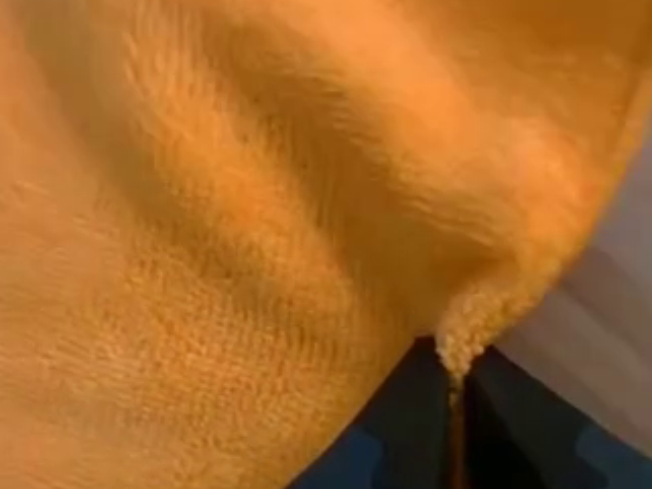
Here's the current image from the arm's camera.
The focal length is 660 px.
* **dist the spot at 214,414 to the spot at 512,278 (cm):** 5.5
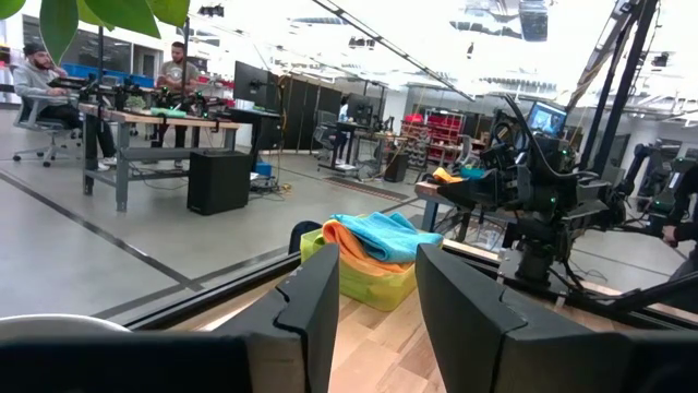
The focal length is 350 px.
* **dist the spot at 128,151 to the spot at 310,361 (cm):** 363.3
